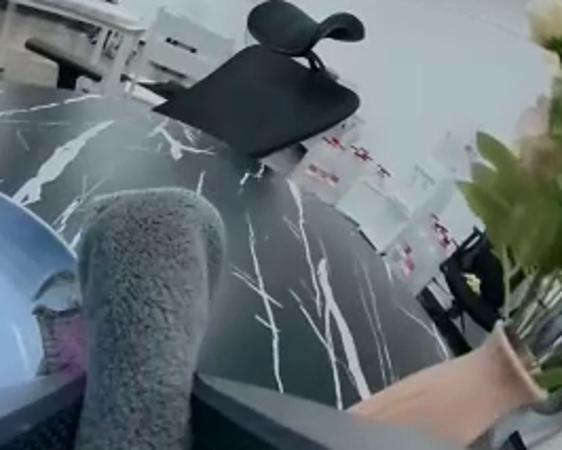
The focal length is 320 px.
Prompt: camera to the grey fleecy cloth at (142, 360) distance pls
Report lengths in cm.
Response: 7.7 cm

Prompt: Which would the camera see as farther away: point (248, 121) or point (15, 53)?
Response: Point (15, 53)

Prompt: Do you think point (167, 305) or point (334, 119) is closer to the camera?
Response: Point (167, 305)

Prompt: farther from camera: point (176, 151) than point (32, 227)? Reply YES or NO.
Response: YES

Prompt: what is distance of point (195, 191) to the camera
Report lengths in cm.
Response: 34.9 cm

